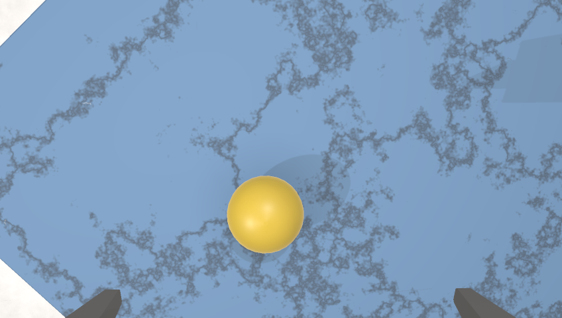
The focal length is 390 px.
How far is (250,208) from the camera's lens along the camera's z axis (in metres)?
0.262

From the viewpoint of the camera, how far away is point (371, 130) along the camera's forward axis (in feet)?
1.033

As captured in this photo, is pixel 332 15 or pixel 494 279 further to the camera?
pixel 494 279

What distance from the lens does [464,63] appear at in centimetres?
31.4

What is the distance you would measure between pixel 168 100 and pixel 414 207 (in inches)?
8.60

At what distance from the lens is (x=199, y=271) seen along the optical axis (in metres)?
0.319

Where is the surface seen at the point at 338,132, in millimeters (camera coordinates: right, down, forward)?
(46, -21, 314)

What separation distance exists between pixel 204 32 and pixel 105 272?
0.208 metres

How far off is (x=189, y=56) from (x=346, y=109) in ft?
0.429

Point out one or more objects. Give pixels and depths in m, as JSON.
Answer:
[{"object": "ball", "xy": [265, 214], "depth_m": 0.260}]

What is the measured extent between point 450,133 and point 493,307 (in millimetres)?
227

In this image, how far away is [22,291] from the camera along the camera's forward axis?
1.114m

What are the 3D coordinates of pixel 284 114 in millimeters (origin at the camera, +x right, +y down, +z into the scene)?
(3, -35, 311)

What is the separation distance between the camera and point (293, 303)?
324mm

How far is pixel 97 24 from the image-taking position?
0.980 feet

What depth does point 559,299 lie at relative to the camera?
1.097ft

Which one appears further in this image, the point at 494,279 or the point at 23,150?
the point at 494,279

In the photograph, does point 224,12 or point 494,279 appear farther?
point 494,279
